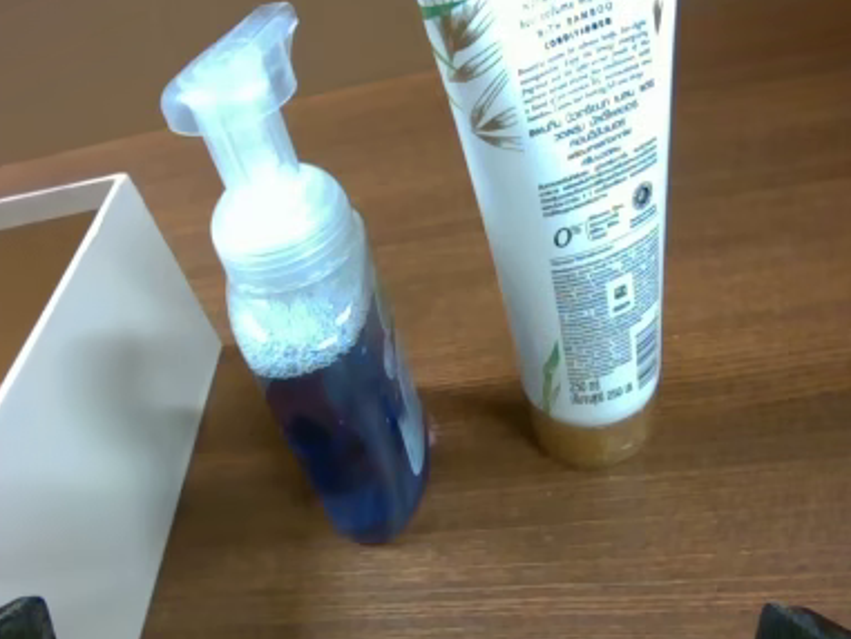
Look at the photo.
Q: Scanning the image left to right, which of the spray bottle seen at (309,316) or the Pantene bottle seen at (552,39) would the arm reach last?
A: the Pantene bottle
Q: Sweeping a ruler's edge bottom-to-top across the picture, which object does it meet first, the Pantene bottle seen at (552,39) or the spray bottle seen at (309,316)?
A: the spray bottle
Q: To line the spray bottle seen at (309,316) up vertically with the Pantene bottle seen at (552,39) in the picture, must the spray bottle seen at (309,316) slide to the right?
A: yes
